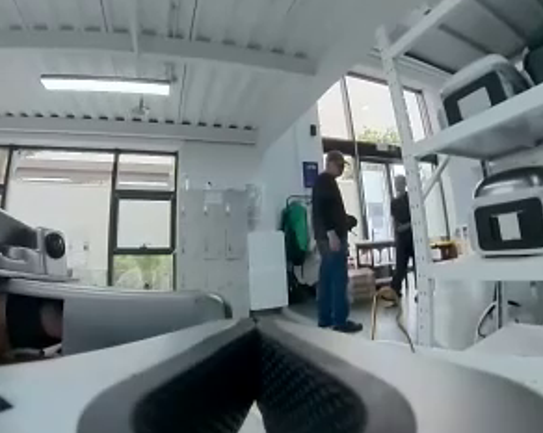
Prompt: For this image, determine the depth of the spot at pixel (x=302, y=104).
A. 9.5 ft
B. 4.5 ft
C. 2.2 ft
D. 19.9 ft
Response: A.

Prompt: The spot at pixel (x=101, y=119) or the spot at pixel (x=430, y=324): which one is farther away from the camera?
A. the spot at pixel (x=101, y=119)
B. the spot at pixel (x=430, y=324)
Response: A.

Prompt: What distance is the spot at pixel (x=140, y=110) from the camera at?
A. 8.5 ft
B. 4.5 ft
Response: A.

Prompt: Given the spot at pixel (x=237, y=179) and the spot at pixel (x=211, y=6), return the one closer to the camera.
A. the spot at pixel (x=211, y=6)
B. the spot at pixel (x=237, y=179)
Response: A.

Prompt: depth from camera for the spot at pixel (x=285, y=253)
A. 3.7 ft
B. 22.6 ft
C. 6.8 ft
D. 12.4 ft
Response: D.

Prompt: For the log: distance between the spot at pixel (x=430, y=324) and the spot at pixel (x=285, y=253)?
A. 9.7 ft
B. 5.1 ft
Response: A.

